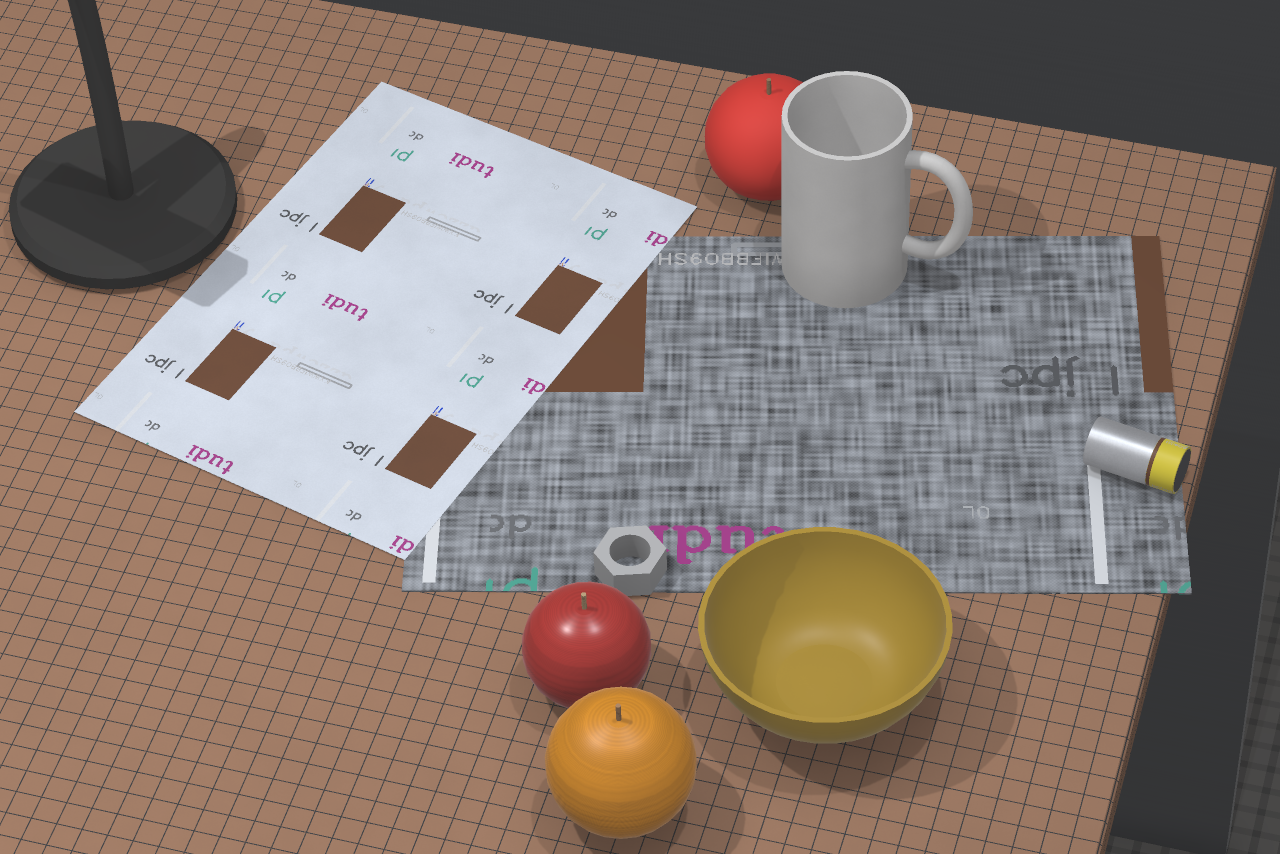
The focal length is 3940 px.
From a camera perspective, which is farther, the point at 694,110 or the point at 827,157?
the point at 694,110

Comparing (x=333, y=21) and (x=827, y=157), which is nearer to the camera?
(x=827, y=157)

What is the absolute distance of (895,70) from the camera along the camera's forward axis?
2.522 metres

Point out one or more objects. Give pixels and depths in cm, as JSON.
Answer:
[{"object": "battery", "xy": [1137, 455], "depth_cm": 202.5}, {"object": "bowl", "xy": [825, 633], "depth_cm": 197.5}]

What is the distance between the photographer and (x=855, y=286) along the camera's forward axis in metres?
2.122

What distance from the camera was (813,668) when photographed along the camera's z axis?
196.1 cm

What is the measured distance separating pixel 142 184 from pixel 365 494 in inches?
10.09

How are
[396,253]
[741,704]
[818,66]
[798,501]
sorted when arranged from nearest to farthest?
[741,704] < [798,501] < [396,253] < [818,66]

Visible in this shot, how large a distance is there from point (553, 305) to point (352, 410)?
130 mm

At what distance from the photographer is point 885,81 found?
2.093 m

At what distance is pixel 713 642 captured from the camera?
193.8cm

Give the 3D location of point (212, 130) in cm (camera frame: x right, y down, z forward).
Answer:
(-24.3, -16.9, 224.4)

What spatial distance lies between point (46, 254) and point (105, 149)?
6.6cm

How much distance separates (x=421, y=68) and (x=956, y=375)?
0.387 m

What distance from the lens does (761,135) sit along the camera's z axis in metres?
2.146

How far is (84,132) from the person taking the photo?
7.280ft

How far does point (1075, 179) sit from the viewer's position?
86.56 inches

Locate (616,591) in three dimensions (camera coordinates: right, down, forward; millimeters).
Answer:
(-12, 81, 1937)
